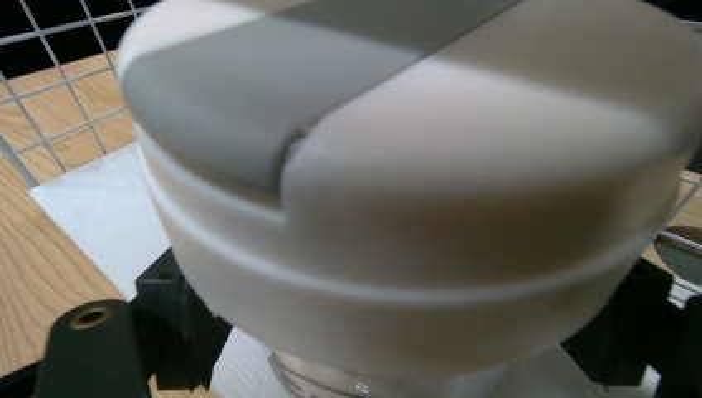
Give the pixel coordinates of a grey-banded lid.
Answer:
(398, 166)

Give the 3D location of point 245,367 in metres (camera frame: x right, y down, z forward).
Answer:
(-0.033, 0.053, 0.112)

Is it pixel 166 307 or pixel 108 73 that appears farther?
pixel 108 73

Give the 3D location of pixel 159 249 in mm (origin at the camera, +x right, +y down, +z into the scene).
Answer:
(-91, 24, 171)

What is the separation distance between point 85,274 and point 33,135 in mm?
172

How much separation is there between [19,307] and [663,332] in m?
0.235

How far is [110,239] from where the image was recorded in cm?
17.6

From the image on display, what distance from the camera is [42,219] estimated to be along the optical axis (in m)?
0.208

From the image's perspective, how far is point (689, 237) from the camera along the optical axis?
0.647 feet

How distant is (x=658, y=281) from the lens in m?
0.067

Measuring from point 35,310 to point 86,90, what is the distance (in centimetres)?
25.0

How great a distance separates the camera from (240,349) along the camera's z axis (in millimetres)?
119

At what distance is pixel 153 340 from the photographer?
0.069m

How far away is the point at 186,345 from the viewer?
0.229 ft

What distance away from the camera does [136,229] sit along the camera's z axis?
181 mm

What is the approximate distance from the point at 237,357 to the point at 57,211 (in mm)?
149

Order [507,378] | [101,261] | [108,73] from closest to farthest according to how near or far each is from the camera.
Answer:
[507,378], [101,261], [108,73]

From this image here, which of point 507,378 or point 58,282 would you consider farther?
point 58,282
